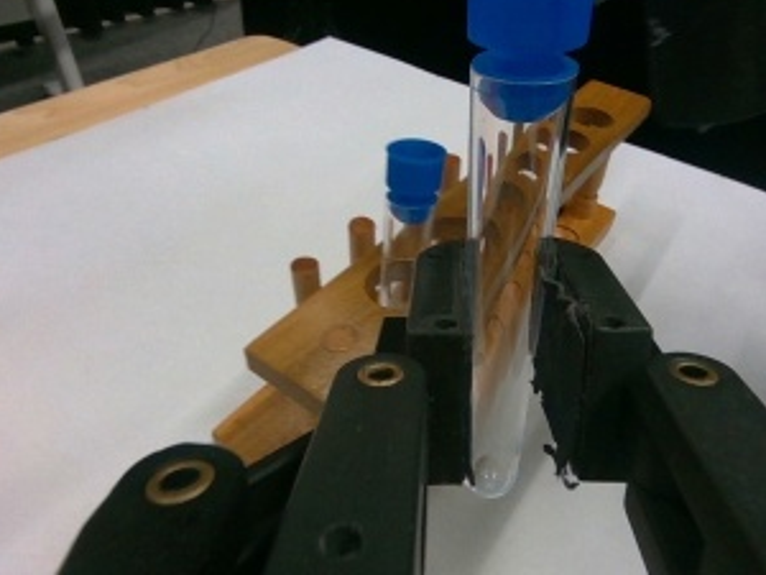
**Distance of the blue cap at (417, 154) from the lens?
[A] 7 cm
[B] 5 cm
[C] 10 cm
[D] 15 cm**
[D] 15 cm

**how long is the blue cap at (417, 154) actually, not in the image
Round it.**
2 cm.

